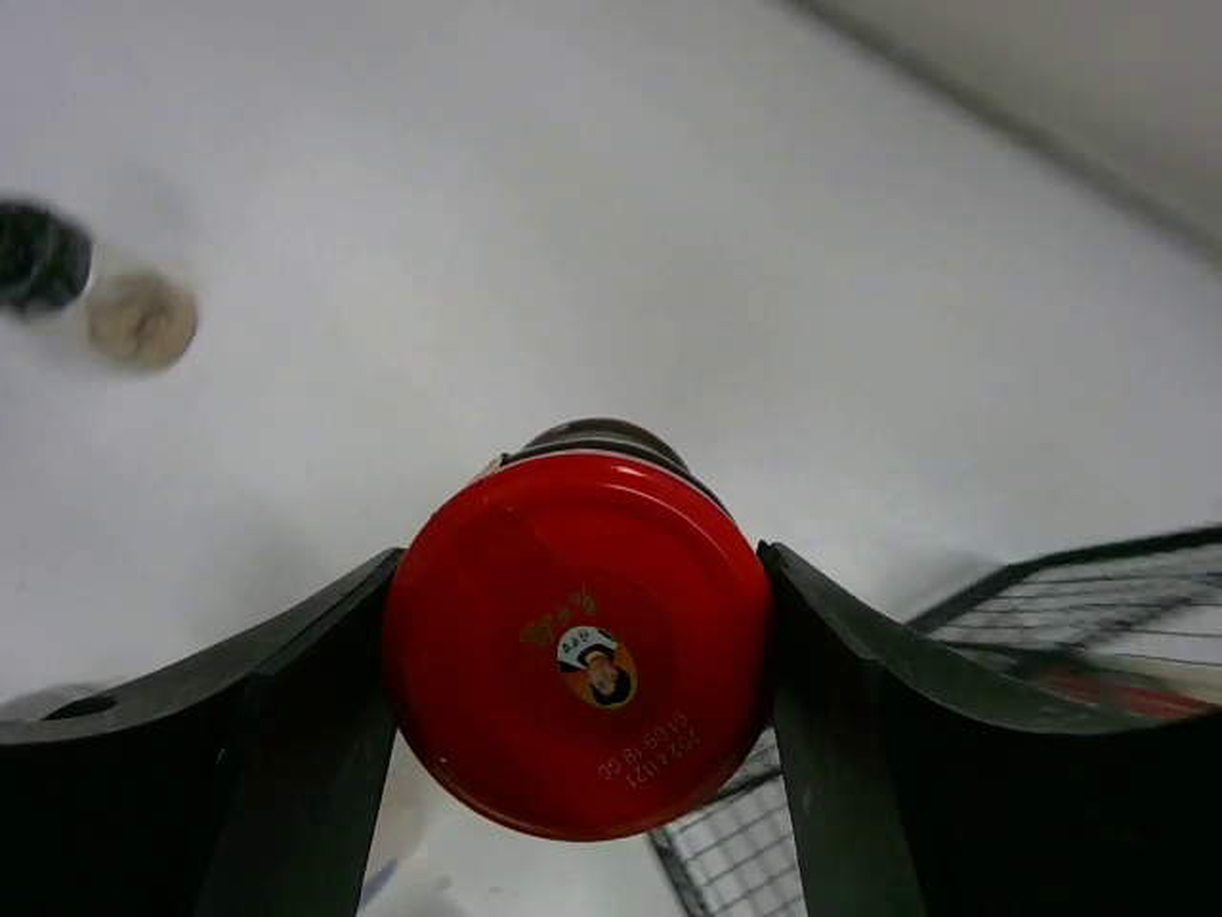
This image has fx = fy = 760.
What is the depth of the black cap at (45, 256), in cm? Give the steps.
Real span ~ 5.0 cm
Edge pixels: (45, 207), (45, 310)
Span in pixels = 310 - 207 = 103 px
Distance from the camera = focal length * real span / span in pixels = 760 * 5.0 / 103 = 36.9 cm
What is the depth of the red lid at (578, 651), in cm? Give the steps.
Real span ~ 6.2 cm
Edge pixels: (578, 453), (578, 839)
Span in pixels = 839 - 453 = 386 px
Distance from the camera = focal length * real span / span in pixels = 760 * 6.2 / 386 = 12.2 cm
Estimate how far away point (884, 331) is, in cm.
43.6
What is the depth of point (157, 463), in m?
0.447
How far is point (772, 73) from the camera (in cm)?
47.5
